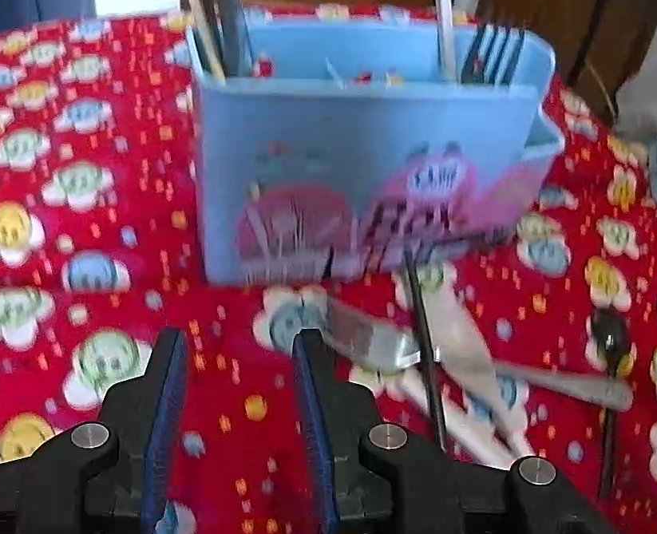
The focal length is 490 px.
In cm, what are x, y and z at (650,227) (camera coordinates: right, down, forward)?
(25.1, -2.2, 32.1)

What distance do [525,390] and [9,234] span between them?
0.282 meters

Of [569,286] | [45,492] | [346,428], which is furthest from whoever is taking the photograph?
[569,286]

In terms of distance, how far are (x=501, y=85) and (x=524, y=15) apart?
0.984 m

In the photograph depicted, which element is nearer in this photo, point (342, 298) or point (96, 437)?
point (96, 437)

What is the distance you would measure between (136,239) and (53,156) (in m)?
0.083

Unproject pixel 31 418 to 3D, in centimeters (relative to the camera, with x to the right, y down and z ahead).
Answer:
(-11.9, 6.7, 17.1)

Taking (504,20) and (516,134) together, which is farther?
(504,20)

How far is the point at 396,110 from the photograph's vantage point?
180 millimetres

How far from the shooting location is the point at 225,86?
0.158m

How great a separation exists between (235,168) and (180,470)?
121 millimetres

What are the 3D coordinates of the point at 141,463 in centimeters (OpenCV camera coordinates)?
(-3.0, 3.4, 7.5)

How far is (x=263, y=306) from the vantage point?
23.1cm

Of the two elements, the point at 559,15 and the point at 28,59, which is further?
the point at 559,15

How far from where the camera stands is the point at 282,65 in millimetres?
216

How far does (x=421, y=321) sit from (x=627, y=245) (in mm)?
186

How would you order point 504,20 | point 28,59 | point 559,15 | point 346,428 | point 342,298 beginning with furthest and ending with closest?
1. point 504,20
2. point 559,15
3. point 28,59
4. point 342,298
5. point 346,428

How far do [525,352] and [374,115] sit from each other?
143 millimetres

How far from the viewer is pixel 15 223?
0.233 meters

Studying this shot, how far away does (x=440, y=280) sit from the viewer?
0.849 feet

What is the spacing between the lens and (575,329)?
250mm

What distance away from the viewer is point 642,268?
29.1 centimetres

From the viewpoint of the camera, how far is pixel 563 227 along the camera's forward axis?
31.6 cm
